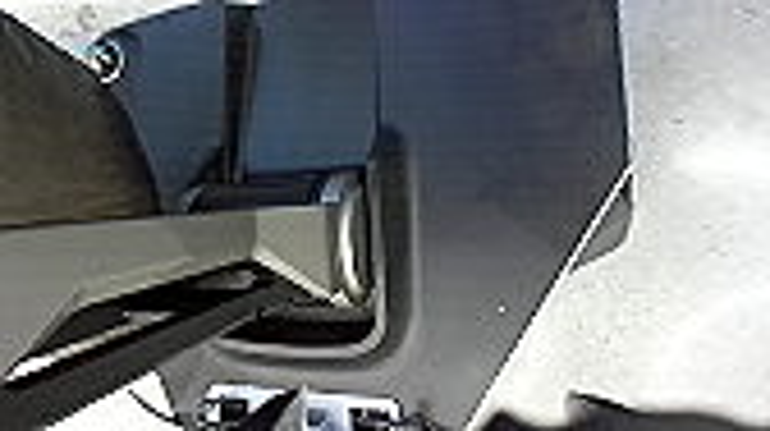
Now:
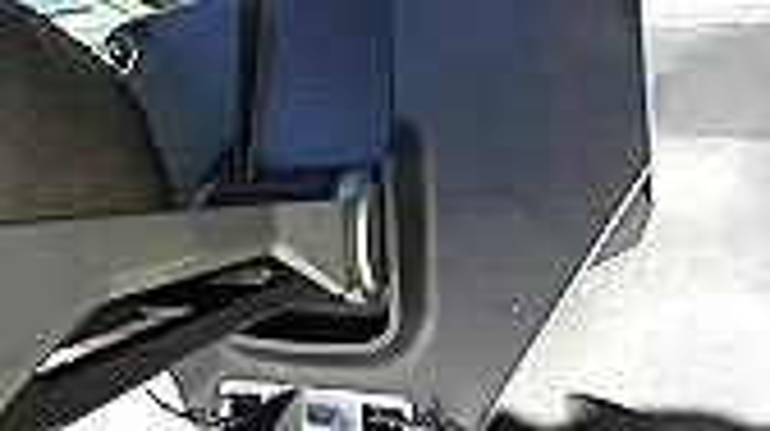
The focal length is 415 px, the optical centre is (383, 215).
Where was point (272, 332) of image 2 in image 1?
[257, 337]
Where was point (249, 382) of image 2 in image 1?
[236, 387]
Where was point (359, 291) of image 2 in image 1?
[345, 295]
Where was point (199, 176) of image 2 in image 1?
[185, 181]
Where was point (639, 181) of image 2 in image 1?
[621, 180]
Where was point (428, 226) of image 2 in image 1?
[413, 230]
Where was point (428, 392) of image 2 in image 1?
[415, 394]
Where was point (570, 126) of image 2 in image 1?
[552, 128]
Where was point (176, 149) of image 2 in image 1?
[163, 155]
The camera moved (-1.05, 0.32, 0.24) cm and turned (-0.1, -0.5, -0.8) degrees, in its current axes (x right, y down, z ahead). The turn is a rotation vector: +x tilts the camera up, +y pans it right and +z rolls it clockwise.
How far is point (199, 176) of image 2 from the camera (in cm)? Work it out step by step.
Match in image 1: (185, 181)
Lens distortion: small
Corrected for the turn = (185, 181) rotated by (0.1, 0.5, 0.8) degrees = (190, 178)
Shift in x = 190 - 199 = -9 px, too small to triangulate
Depth: about 49.0 cm
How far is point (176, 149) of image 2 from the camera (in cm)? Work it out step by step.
Match in image 1: (163, 155)
Lens distortion: small
Corrected for the turn = (163, 155) rotated by (0.1, 0.5, 0.8) degrees = (168, 152)
Shift in x = 168 - 176 = -8 px, too small to triangulate
Depth: about 49.8 cm
